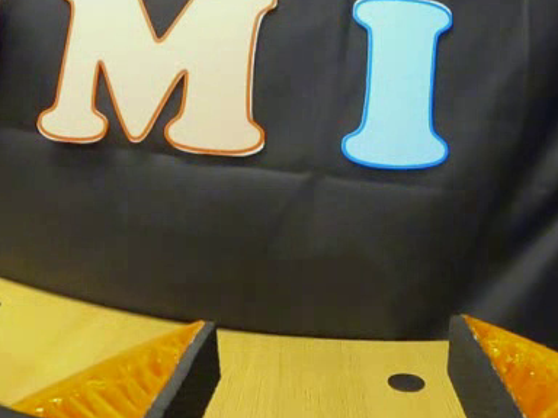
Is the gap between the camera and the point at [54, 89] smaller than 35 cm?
no
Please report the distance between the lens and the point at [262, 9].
67.7 cm
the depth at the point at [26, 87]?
68.1 cm
